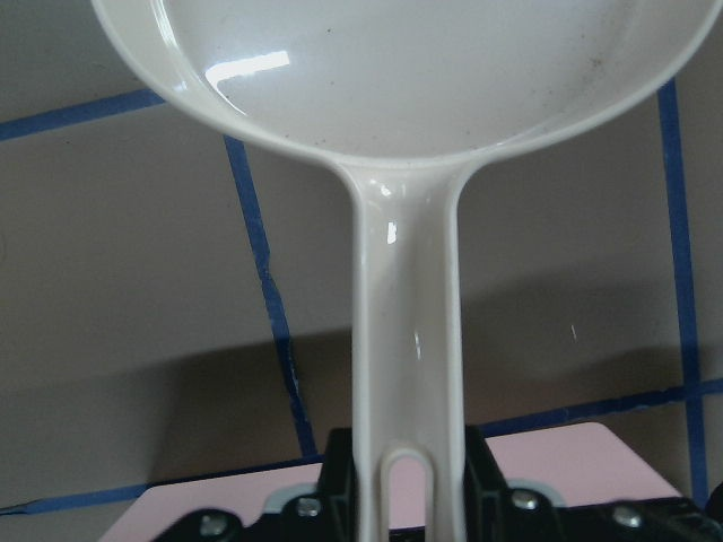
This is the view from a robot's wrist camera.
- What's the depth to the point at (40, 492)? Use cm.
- 34.4 cm
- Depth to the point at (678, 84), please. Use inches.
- 11.0 in
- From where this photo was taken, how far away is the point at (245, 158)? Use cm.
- 29.3 cm
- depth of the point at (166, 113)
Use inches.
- 11.4 in
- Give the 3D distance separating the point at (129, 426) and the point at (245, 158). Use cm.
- 18.4 cm
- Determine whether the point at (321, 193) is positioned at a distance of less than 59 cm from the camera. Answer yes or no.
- Yes
